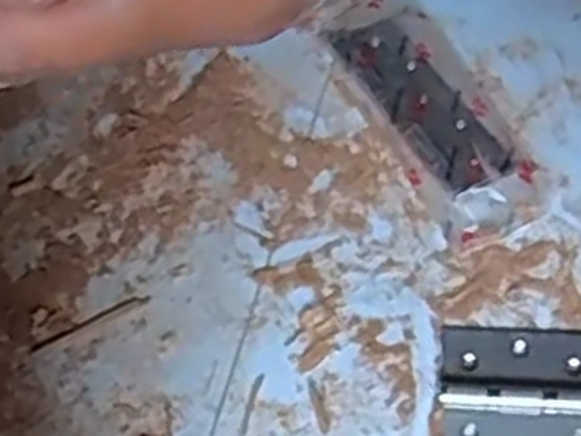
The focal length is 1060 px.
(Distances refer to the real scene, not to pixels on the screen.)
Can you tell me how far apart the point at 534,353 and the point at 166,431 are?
0.184 metres

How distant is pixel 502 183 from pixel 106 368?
231mm

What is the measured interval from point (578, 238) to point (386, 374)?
0.129 meters

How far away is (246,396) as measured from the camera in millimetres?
520

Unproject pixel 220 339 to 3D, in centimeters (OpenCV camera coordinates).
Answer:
(-3.5, 6.1, 53.4)

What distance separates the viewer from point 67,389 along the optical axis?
52.1cm

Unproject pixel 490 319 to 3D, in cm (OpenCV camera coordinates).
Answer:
(10.1, 5.1, 53.9)

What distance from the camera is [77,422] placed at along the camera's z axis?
51.2 cm

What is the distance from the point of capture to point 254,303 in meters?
0.546

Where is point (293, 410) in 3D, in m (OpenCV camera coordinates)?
(0.001, 0.094, 0.515)

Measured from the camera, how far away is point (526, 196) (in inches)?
22.42

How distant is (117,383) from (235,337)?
6.3 cm

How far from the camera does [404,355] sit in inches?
20.88

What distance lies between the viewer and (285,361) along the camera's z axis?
20.82 inches

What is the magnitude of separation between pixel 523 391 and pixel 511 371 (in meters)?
0.013

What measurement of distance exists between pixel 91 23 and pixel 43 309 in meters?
0.393

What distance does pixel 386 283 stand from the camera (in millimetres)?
553

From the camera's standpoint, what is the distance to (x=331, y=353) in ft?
1.739
